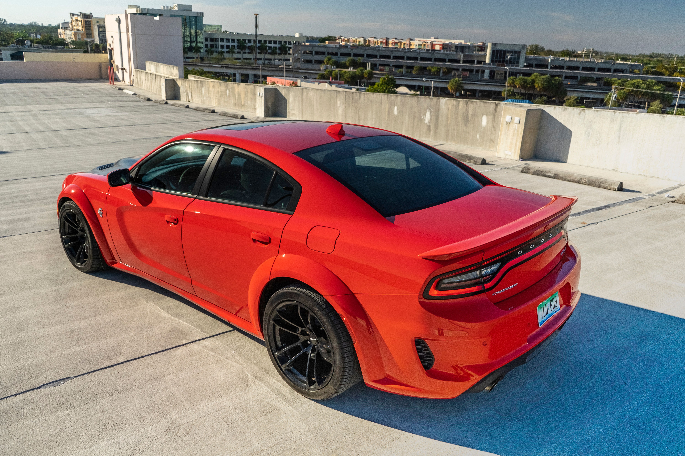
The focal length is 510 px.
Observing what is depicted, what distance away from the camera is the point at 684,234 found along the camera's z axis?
6.27 m

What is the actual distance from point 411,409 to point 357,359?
1.72ft

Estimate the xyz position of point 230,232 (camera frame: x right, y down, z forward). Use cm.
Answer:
(-72, 3, 326)

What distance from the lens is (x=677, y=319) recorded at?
4059mm

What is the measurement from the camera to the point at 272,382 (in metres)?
3.24

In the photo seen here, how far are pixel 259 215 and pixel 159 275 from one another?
1397mm

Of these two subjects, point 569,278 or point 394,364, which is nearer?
point 394,364

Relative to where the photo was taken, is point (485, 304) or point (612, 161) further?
point (612, 161)

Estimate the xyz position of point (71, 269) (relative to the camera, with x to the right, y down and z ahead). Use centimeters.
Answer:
(-266, 41, 499)

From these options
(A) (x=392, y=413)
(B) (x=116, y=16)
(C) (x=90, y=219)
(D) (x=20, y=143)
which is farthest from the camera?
(B) (x=116, y=16)

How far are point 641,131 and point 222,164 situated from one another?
8.83 metres

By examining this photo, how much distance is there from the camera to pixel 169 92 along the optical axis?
83.6ft

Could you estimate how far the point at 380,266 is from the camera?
8.41 ft

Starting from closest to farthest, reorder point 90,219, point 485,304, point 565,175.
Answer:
point 485,304
point 90,219
point 565,175

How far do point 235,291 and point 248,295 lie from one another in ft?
0.57

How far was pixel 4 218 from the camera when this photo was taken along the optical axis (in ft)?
21.4

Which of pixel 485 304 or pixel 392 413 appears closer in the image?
pixel 485 304

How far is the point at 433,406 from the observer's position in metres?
3.05

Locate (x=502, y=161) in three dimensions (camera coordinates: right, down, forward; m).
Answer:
(3.42, -1.42, 10.84)

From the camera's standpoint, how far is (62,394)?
3.10 meters

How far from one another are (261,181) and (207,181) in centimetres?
52

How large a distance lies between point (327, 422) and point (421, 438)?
1.74 ft

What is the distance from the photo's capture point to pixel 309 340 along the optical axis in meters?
2.96
